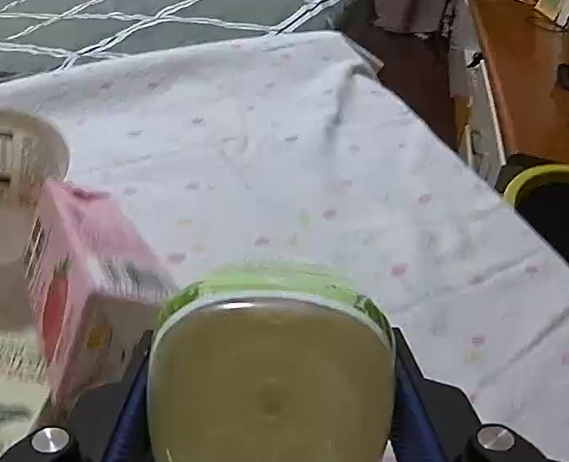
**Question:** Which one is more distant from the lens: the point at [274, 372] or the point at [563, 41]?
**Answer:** the point at [563, 41]

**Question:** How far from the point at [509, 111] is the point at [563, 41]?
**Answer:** 68.0 cm

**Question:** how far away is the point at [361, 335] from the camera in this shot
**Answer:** 9.5 cm

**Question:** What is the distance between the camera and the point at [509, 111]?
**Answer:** 84.4 cm

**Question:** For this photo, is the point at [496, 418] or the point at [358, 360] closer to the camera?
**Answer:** the point at [358, 360]

